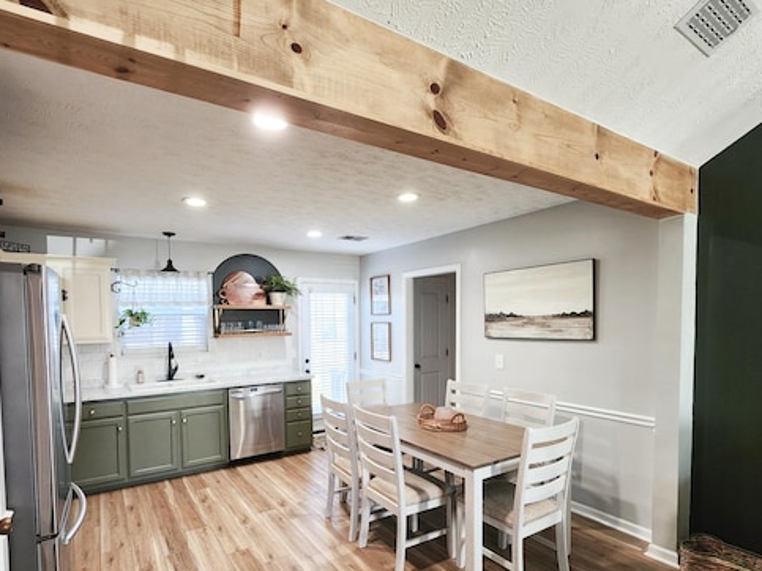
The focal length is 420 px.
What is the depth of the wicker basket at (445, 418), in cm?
287.3
